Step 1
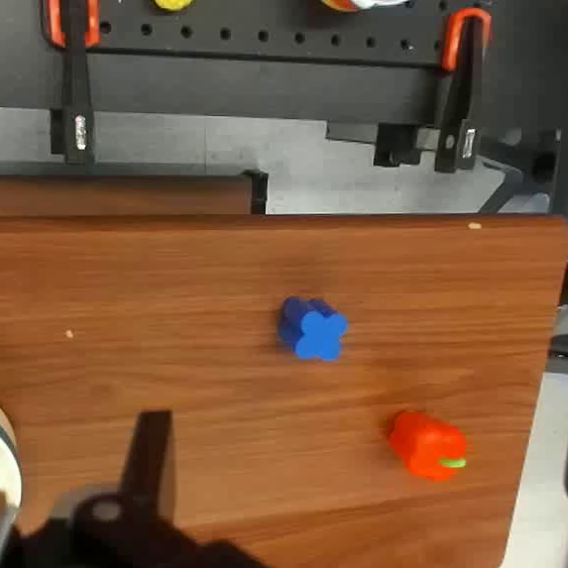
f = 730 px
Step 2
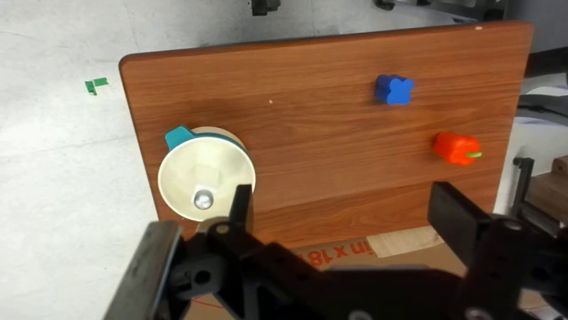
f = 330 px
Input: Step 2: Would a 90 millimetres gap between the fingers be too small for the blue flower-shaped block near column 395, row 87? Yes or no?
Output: no
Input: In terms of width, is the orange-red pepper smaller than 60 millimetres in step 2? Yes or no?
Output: yes
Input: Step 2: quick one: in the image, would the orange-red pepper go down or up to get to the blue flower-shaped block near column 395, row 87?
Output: up
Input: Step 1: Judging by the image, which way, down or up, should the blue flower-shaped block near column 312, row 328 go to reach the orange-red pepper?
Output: down
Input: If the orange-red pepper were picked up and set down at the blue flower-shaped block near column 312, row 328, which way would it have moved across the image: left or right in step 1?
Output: left
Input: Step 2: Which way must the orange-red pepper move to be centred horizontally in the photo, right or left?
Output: left
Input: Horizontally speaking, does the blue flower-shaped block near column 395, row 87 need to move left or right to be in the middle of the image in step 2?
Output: left
